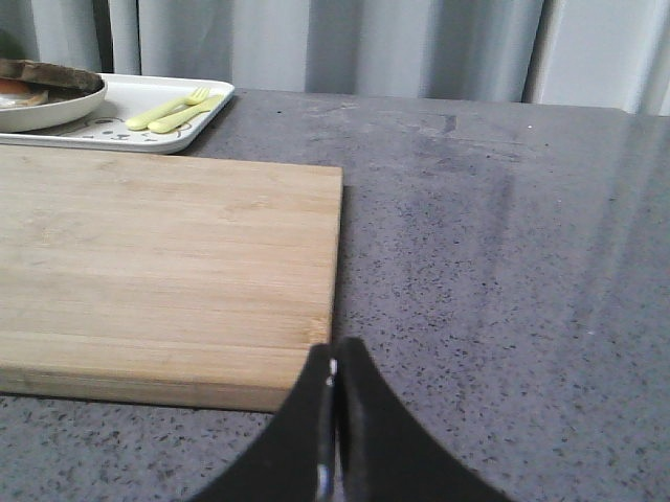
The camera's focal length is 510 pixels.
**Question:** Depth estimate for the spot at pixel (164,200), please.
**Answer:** The range from the camera to the spot at pixel (164,200) is 33.3 cm.

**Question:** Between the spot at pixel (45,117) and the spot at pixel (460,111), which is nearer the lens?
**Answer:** In this photo, of the spot at pixel (460,111) and the spot at pixel (45,117), the one closer to the camera is the spot at pixel (45,117).

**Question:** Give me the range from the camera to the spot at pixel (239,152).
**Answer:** The estimated depth of the spot at pixel (239,152) from the camera is 47.5 cm.

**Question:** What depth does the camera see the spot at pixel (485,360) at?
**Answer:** Relative to the camera, the spot at pixel (485,360) sits at a depth of 23.5 cm.

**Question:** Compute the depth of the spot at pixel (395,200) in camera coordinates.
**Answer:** The spot at pixel (395,200) appears at a camera distance of 39.4 cm.

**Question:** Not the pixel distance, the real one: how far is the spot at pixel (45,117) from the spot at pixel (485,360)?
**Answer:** distance from the spot at pixel (45,117) to the spot at pixel (485,360) is roughly 43.3 cm

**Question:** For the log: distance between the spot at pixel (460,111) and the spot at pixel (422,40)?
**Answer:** As the crow flies, the spot at pixel (460,111) to the spot at pixel (422,40) is 11.3 cm.

